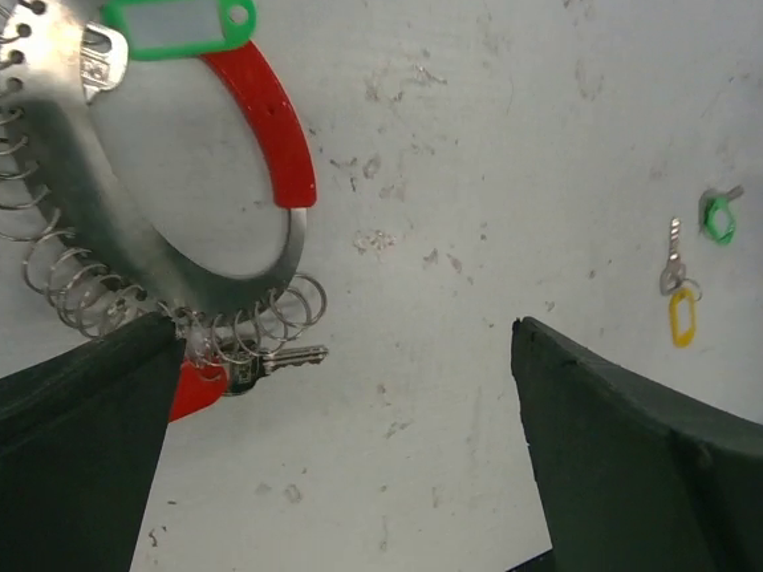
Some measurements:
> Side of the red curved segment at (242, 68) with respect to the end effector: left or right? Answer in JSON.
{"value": "left"}
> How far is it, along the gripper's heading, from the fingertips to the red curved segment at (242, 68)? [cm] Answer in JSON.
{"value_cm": 10.3}
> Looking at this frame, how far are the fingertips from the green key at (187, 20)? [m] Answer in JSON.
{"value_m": 0.118}
